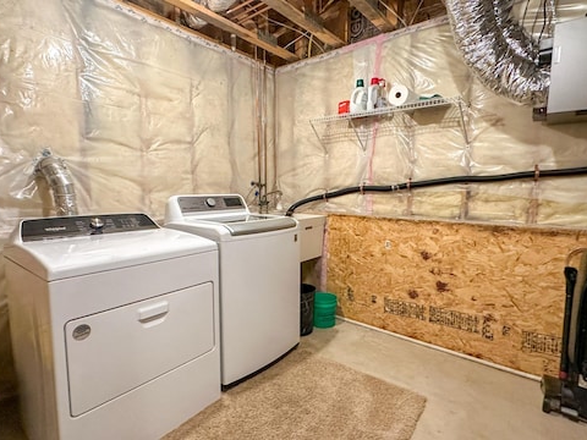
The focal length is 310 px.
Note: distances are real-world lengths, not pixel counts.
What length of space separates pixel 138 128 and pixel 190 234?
36.6 inches

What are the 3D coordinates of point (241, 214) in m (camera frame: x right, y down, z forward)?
(-0.40, -0.04, 2.43)

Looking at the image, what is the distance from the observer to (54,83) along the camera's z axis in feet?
5.94

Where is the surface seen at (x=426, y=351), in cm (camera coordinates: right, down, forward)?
(96, 95, 224)

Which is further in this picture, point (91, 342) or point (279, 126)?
point (279, 126)

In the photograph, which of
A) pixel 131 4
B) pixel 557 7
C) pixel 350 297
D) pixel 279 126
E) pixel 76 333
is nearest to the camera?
pixel 76 333

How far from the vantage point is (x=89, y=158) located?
1977 millimetres

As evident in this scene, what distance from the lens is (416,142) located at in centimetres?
233

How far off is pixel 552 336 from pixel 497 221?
0.74 m

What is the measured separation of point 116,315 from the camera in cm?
127

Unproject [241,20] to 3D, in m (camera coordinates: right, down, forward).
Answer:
(-0.42, -1.62, 2.54)

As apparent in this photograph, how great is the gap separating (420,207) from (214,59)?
2053mm

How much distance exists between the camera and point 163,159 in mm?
2325

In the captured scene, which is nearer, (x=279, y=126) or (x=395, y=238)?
(x=395, y=238)

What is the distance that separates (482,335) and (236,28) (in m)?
2.83

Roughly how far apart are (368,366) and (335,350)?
28cm

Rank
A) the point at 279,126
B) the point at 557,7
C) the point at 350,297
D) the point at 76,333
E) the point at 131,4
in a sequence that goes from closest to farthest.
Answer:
1. the point at 76,333
2. the point at 557,7
3. the point at 131,4
4. the point at 350,297
5. the point at 279,126

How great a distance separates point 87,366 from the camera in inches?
47.6

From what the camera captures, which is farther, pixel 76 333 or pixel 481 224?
pixel 481 224

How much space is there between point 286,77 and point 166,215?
1841 mm

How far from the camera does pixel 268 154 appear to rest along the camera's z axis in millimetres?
3181

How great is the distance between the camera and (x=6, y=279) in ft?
5.27

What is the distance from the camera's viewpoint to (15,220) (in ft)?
5.71
